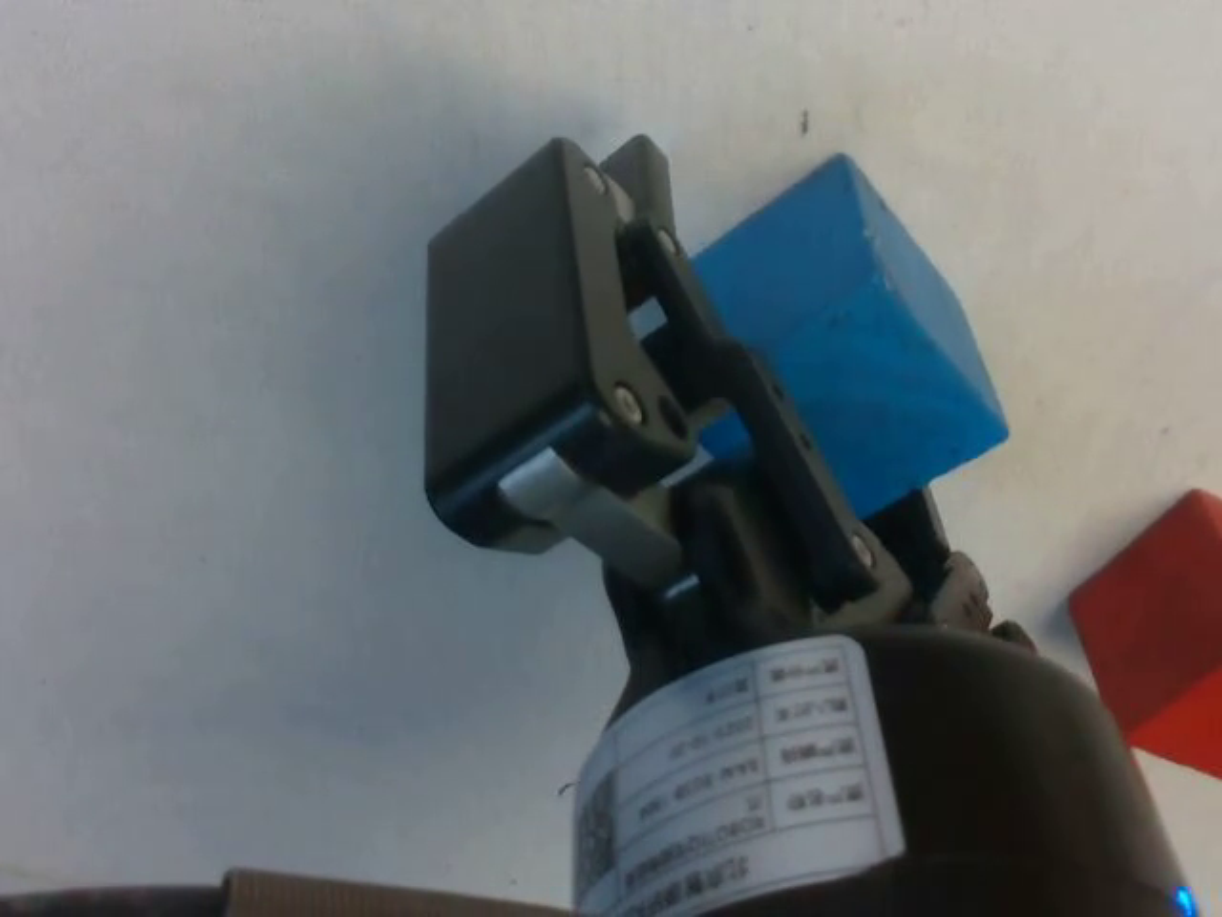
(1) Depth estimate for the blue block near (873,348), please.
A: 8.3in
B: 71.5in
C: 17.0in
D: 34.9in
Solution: A
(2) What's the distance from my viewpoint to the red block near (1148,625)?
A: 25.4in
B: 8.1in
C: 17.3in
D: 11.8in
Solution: D
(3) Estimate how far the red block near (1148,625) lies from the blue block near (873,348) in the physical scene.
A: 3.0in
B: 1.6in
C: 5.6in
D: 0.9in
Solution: C
